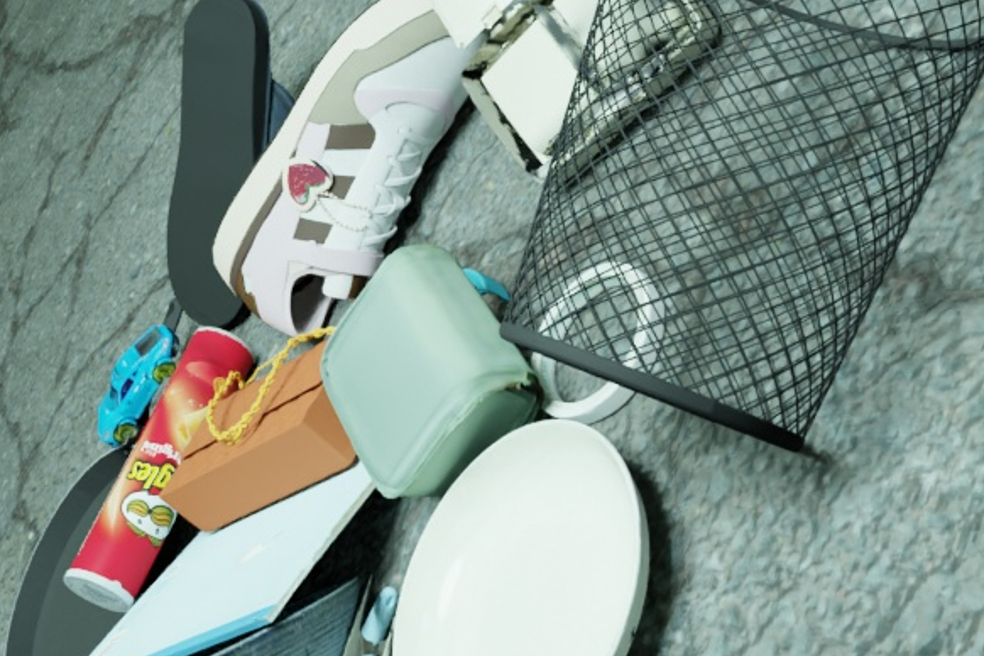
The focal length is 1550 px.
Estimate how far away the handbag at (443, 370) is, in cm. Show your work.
Edge pixels: (395, 249), (521, 426)
Actual size across the view ≈ 12.4 cm
Apparent size = √((521 − 395)² + (426 − 249)²) = 217 px
Depth = focal length × actual size ÷ apparent size = 1550 × 12.4 ÷ 217 = 88.6 cm
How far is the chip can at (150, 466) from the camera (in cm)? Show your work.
Edge pixels: (233, 334), (92, 604)
Actual size across the view ≈ 22.2 cm
Apparent size = √((233 − 92)² + (604 − 334)²) = 305 px
Depth = focal length × actual size ÷ apparent size = 1550 × 22.2 ÷ 305 = 112.8 cm
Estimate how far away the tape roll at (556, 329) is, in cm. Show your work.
Edge pixels: (598, 262), (598, 422)
Actual size across the view ≈ 8.7 cm
Apparent size = 422 − 262 = 160 px
Depth = focal length × actual size ÷ apparent size = 1550 × 8.7 ÷ 160 = 84.3 cm
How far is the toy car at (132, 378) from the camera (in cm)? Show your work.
Edge pixels: (166, 325), (102, 443)
Actual size across the view ≈ 10.6 cm
Apparent size = √((166 − 102)² + (443 − 325)²) = 134 px
Depth = focal length × actual size ÷ apparent size = 1550 × 10.6 ÷ 134 = 122.6 cm
